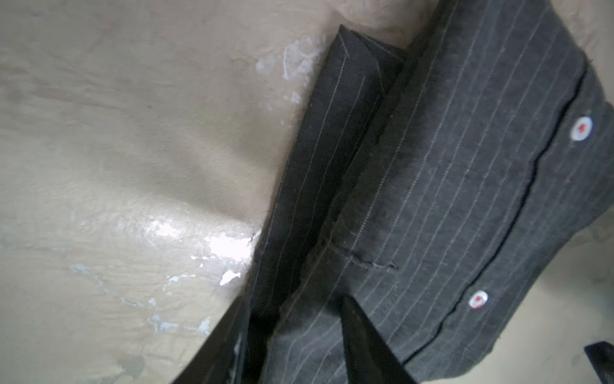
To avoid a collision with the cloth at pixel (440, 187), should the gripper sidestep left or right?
left
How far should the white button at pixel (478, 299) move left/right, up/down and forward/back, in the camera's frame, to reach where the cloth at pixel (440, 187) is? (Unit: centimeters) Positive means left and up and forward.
+4.6, +6.4, -3.3
